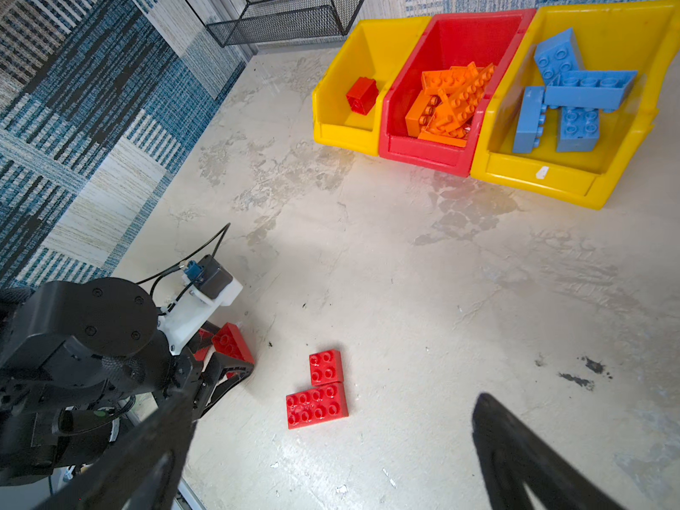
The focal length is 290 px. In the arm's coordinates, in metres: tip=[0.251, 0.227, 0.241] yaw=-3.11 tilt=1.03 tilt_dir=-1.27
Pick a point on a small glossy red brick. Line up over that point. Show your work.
Small glossy red brick: at (324, 362)
Going straight down, the gripper lands at: (425, 419)
Error right in the picture ≈ -0.097 m
Error up in the picture ≈ 0.053 m
Picture right, in the arm's axes = (cos(yaw), sin(yaw)) = (cos(-3.11), sin(-3.11)) = (-1.000, -0.032)
Picture up, in the arm's axes = (-sin(yaw), cos(yaw)) = (0.032, -1.000)
Move = error right × picture right + error up × picture up = -0.097 × (-1.000, -0.032) + 0.053 × (0.032, -1.000) = (0.099, -0.050) m
Target = tip + move = (0.251, 0.227) + (0.099, -0.050) = (0.350, 0.177) m
Length of the move = √(0.099² + (-0.050)²) = 0.111 m
Already lined up (within 0.02 m)? 0.111 ≥ 0.02, so no
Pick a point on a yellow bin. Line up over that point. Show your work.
Yellow bin: at (630, 36)
Going straight down, the gripper lands at: (425, 419)
Error right in the picture ≈ 0.257 m
Error up in the picture ≈ 0.307 m
Picture right, in the arm's axes = (cos(yaw), sin(yaw)) = (cos(-3.11), sin(-3.11)) = (-1.000, -0.032)
Picture up, in the arm's axes = (-sin(yaw), cos(yaw)) = (0.032, -1.000)
Move = error right × picture right + error up × picture up = 0.257 × (-1.000, -0.032) + 0.307 × (0.032, -1.000) = (-0.247, -0.315) m
Target = tip + move = (0.251, 0.227) + (-0.247, -0.315) = (0.004, -0.088) m
Length of the move = √((-0.247)² + (-0.315)²) = 0.400 m
Already lined up (within 0.02 m)? 0.400 ≥ 0.02, so no
